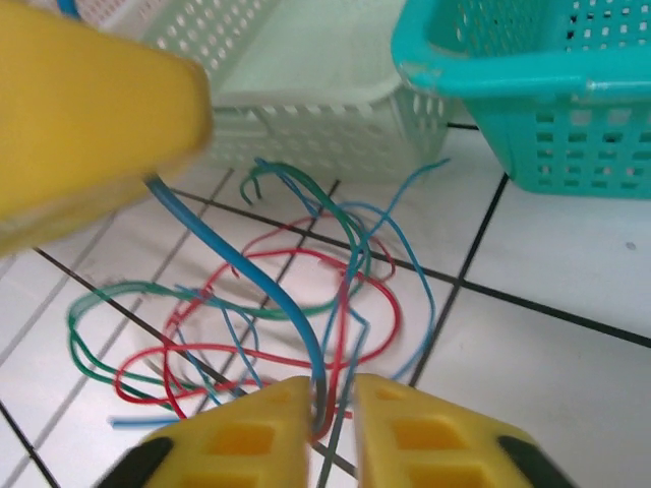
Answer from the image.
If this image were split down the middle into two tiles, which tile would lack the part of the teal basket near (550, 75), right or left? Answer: left
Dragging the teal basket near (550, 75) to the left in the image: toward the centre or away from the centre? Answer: toward the centre
